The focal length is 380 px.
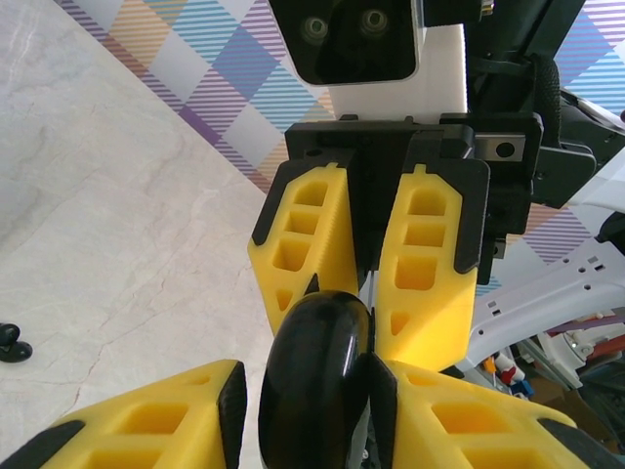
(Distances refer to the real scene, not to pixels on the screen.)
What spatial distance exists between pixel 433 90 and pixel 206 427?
133mm

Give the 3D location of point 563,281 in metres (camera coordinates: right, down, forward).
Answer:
(0.263, 0.047, 0.389)

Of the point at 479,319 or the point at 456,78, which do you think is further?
the point at 479,319

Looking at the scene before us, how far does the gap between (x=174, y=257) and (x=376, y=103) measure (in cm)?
35.2

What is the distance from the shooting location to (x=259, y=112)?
69.4 cm

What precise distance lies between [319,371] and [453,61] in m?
0.115

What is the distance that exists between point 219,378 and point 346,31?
10.2 cm

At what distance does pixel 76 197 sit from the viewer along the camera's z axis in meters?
0.400

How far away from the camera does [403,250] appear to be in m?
0.106

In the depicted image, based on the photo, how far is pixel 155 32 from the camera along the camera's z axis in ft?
2.183

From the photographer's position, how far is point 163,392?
7.1 centimetres

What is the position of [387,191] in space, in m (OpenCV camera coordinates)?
(0.032, -0.018, 0.154)

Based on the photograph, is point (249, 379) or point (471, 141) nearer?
point (471, 141)

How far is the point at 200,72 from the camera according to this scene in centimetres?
68.2

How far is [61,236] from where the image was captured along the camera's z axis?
36.1 cm

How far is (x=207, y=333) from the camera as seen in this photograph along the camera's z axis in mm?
409

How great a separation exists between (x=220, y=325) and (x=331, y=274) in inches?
13.17

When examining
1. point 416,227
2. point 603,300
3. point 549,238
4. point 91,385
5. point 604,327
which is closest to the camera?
point 416,227

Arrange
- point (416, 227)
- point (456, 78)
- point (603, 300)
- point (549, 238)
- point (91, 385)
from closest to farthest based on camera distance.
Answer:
point (416, 227), point (456, 78), point (91, 385), point (603, 300), point (549, 238)

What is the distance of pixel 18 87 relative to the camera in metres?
0.438

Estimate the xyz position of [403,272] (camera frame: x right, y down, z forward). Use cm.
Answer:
(2.7, 1.0, 10.7)

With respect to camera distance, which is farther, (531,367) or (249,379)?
(531,367)
